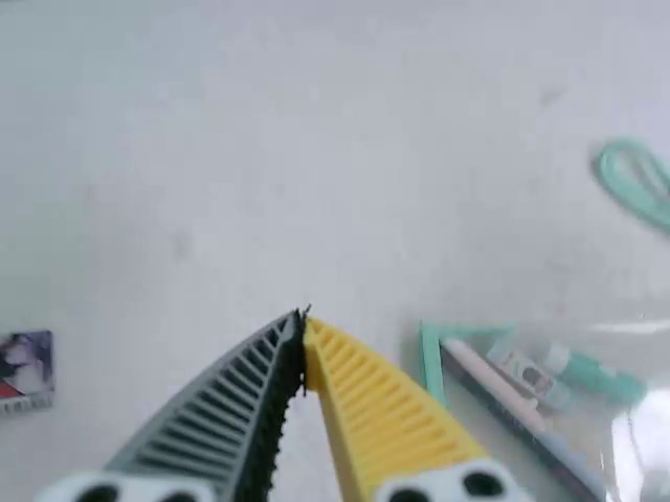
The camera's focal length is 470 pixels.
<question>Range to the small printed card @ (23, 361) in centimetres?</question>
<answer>About 31.1 cm.</answer>
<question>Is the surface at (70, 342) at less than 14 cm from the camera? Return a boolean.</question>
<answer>False</answer>
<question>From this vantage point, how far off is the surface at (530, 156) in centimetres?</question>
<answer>About 32.5 cm.</answer>
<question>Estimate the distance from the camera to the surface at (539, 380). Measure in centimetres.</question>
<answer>About 30.4 cm.</answer>
